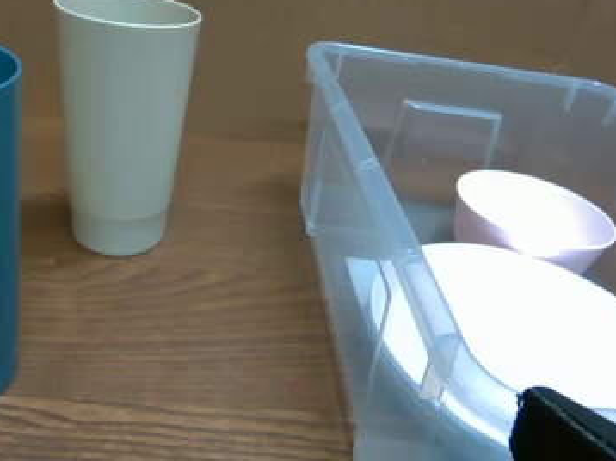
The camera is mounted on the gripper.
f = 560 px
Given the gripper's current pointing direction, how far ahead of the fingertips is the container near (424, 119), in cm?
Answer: ~40.6 cm
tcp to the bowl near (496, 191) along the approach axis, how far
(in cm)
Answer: ~36.7 cm
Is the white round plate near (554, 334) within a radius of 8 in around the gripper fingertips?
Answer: No
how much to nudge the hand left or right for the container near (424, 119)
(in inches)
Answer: 6.2 in to the right
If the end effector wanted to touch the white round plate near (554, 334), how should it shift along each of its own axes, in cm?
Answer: 19.6 cm to the right, 15.4 cm down, 21.0 cm forward
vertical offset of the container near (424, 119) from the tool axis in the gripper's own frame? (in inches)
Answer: 2.9 in down
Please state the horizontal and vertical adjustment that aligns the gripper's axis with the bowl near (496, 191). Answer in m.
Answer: 0.216 m to the right, 0.126 m down
